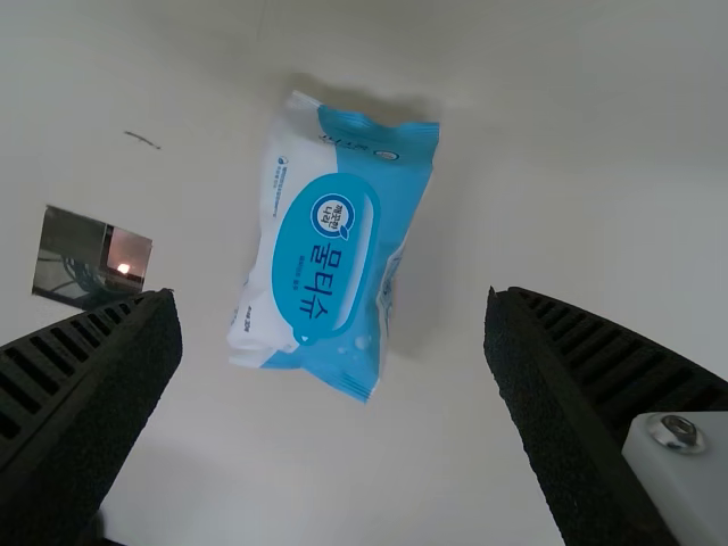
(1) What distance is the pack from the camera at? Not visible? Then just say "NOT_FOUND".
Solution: Depth: 0.207 metres.
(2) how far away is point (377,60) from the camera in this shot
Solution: That's 0.245 metres.
